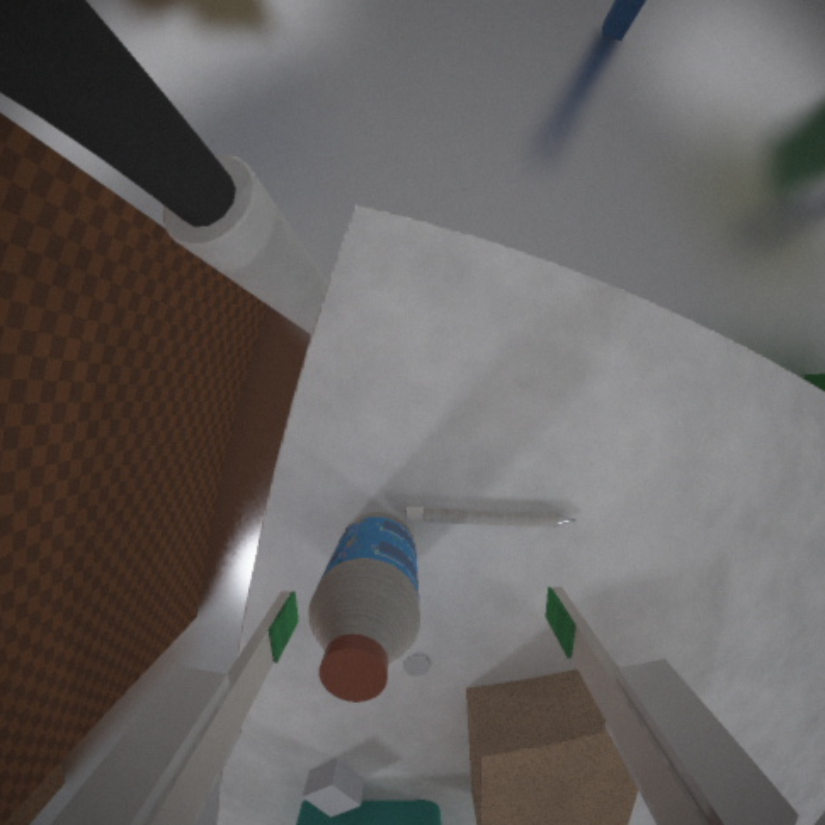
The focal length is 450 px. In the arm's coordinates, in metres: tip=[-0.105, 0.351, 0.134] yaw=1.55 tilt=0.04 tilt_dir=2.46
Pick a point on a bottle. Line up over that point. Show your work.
Bottle: pixel (366, 606)
Where the gripper would land: (413, 495)
Error right in the picture ≈ -0.025 m
Error up in the picture ≈ -0.025 m
Picture right, in the arm's axes = (cos(yaw), sin(yaw)) = (cos(1.55), sin(1.55)) = (0.021, 1.000)
Picture up, in the arm's axes = (-sin(yaw), cos(yaw)) = (-1.000, 0.021)
Move = error right × picture right + error up × picture up = -0.025 × (0.021, 1.000) + (-0.025) × (-1.000, 0.021) = (0.024, -0.026) m
New position = tip + move = (-0.105, 0.351) + (0.024, -0.026) = (-0.081, 0.325) m
Length of the move = √(0.024² + (-0.026)²) = 0.035 m
Already lined up (within 0.02 m)? 0.035 ≥ 0.02, so no
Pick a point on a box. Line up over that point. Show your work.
Box: pixel (543, 764)
Where the gripper would land: (413, 495)
Error right in the picture ≈ 0.094 m
Error up in the picture ≈ -0.205 m
Picture right, in the arm's axes = (cos(yaw), sin(yaw)) = (cos(1.55), sin(1.55)) = (0.021, 1.000)
Picture up, in the arm's axes = (-sin(yaw), cos(yaw)) = (-1.000, 0.021)
Move = error right × picture right + error up × picture up = 0.094 × (0.021, 1.000) + (-0.205) × (-1.000, 0.021) = (0.207, 0.090) m
New position = tip + move = (-0.105, 0.351) + (0.207, 0.090) = (0.102, 0.441) m
Length of the move = √(0.207² + 0.090²) = 0.226 m
Already lined up (within 0.02 m)? 0.226 ≥ 0.02, so no
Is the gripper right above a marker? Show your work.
Marker: pixel (485, 517)
Where the gripper would land: (413, 495)
Error right in the picture ≈ 0.055 m
Error up in the picture ≈ -0.017 m
Picture right, in the arm's axes = (cos(yaw), sin(yaw)) = (cos(1.55), sin(1.55)) = (0.021, 1.000)
Picture up, in the arm's axes = (-sin(yaw), cos(yaw)) = (-1.000, 0.021)
Move = error right × picture right + error up × picture up = 0.055 × (0.021, 1.000) + (-0.017) × (-1.000, 0.021) = (0.018, 0.055) m
New position = tip + move = (-0.105, 0.351) + (0.018, 0.055) = (-0.087, 0.406) m
Length of the move = √(0.018² + 0.055²) = 0.058 m
Lined up (within 0.02 m)? 0.058 ≥ 0.02, so no
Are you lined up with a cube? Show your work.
Cube: pixel (334, 788)
Where the gripper would land: (413, 495)
Error right in the picture ≈ -0.081 m
Error up in the picture ≈ -0.286 m
Picture right, in the arm's axes = (cos(yaw), sin(yaw)) = (cos(1.55), sin(1.55)) = (0.021, 1.000)
Picture up, in the arm's axes = (-sin(yaw), cos(yaw)) = (-1.000, 0.021)
Move = error right × picture right + error up × picture up = -0.081 × (0.021, 1.000) + (-0.286) × (-1.000, 0.021) = (0.284, -0.087) m
New position = tip + move = (-0.105, 0.351) + (0.284, -0.087) = (0.179, 0.264) m
Length of the move = √(0.284² + (-0.087)²) = 0.297 m
Lined up (within 0.02 m)? 0.297 ≥ 0.02, so no
